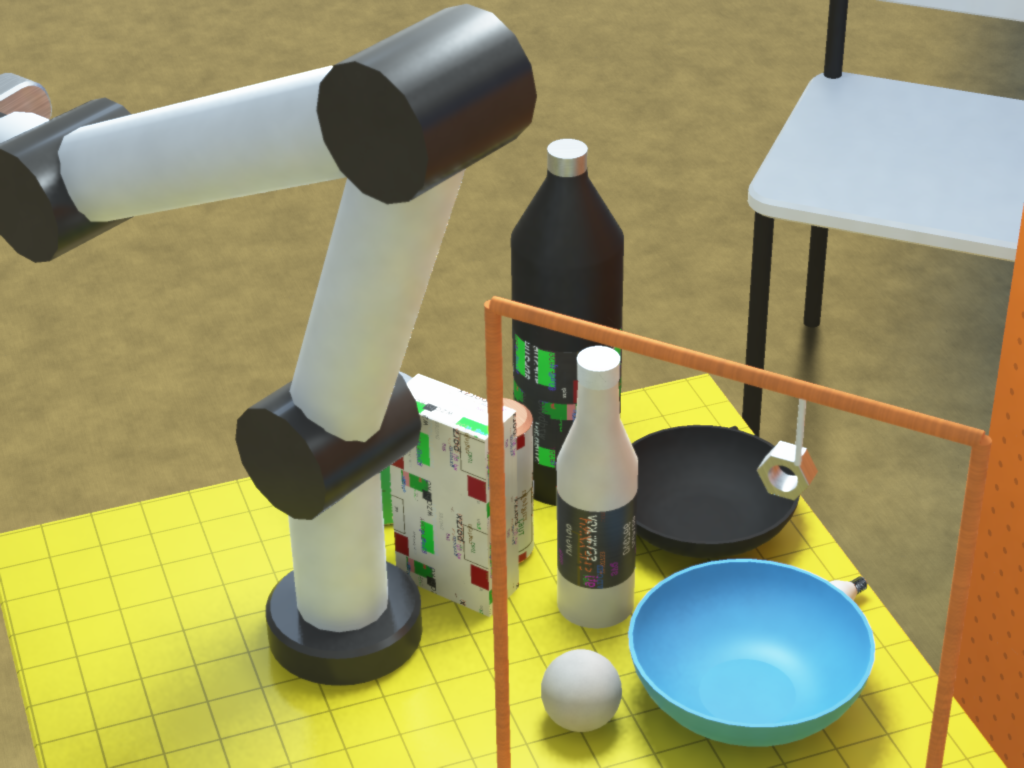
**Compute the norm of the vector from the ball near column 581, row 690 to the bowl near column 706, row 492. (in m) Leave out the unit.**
0.30

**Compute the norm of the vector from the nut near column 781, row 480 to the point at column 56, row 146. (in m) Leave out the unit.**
0.62

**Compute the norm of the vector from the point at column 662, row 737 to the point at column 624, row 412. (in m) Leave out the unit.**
0.39

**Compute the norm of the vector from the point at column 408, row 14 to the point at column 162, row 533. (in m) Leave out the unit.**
2.89

